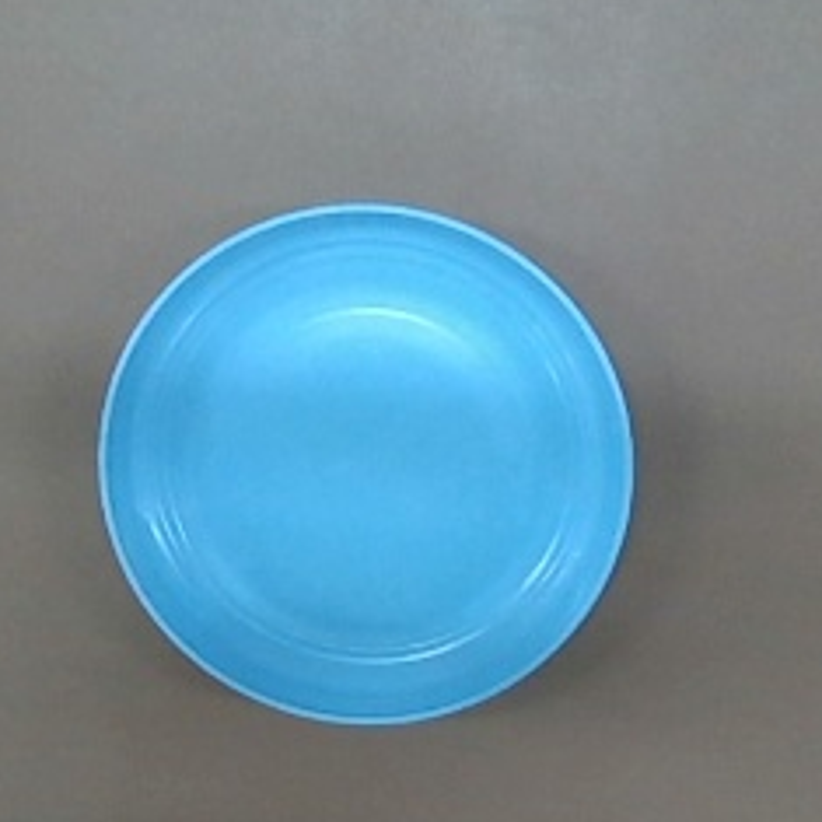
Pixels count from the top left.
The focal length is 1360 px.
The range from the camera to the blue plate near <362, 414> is 51.7 centimetres.
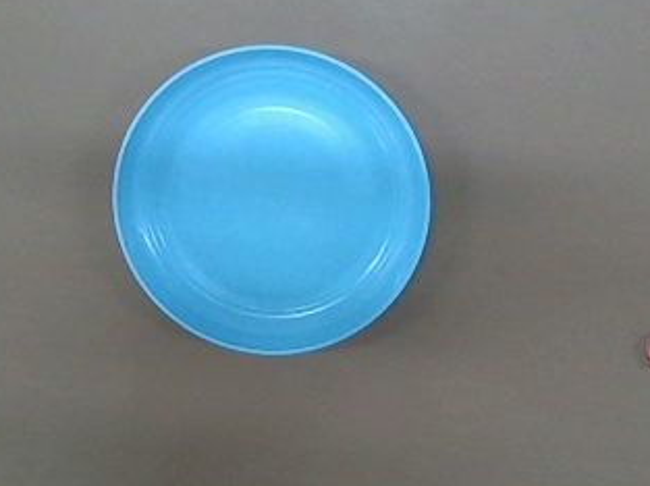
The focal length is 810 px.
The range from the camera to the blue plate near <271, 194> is 52.0 centimetres.
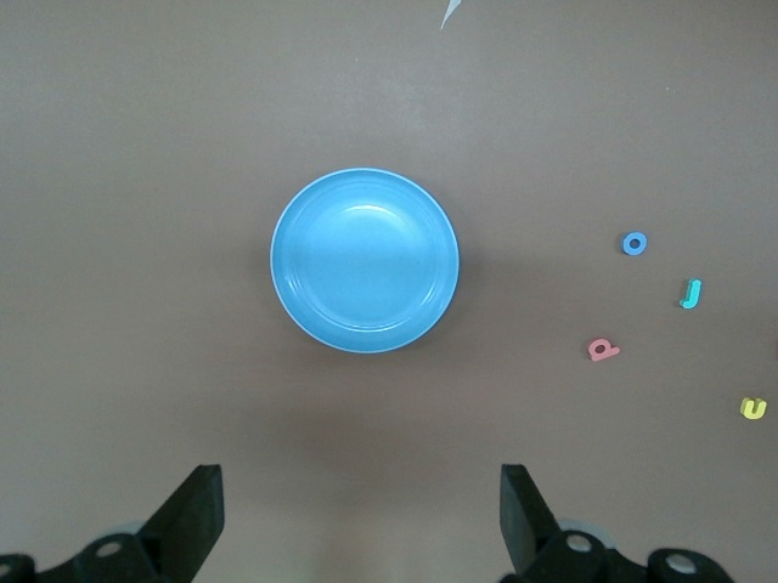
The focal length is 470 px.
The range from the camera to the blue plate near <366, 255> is 51.1 centimetres.
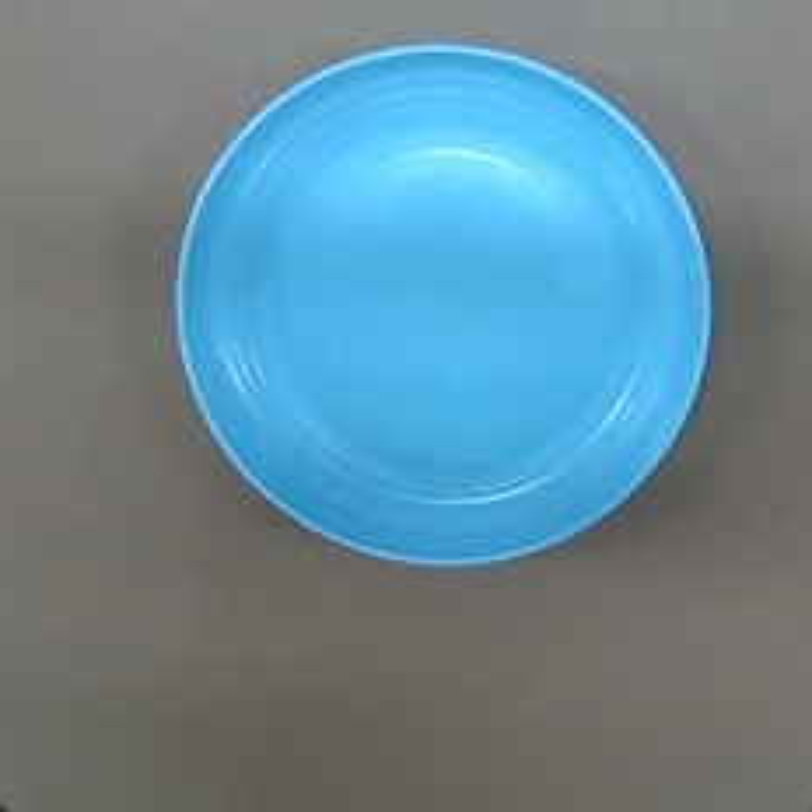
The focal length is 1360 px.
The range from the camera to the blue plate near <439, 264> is 51.8 centimetres.
